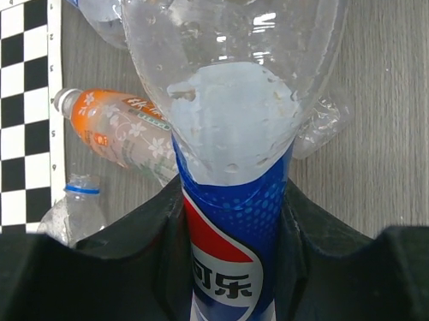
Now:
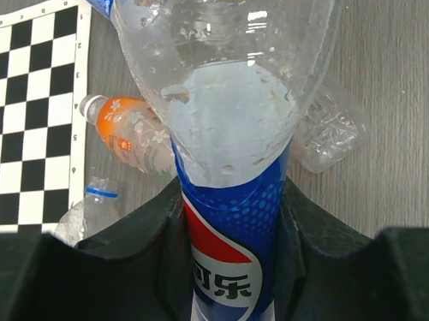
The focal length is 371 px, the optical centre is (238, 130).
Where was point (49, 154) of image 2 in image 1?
[28, 152]
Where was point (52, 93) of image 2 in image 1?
[27, 89]
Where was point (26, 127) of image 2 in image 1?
[3, 125]
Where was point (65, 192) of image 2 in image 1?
[47, 190]
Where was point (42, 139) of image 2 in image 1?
[20, 136]
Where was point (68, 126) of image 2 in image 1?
[46, 122]
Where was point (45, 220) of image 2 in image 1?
[29, 220]
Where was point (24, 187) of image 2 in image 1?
[5, 187]
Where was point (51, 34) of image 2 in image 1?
[22, 26]
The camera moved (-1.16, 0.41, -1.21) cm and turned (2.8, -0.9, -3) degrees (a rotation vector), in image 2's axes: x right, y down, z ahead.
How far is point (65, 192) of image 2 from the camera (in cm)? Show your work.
Match in image 1: (47, 190)
Lens distortion: small
With the camera's turn undone = (47, 190) rotated by (-2.8, 0.9, 3) degrees = (49, 198)
Shift in x = 49 - 65 = -16 px
Pixels from centre = 49 - 238 = -189 px
Depth = (focal length · move right - pixels from centre · move ahead) / shift = (371 · (-1.16) - (-189) · (-1.21)) / (-16) = (-430.36 - 228.69) / (-16) = -659.05 / (-16) = 41.2 cm
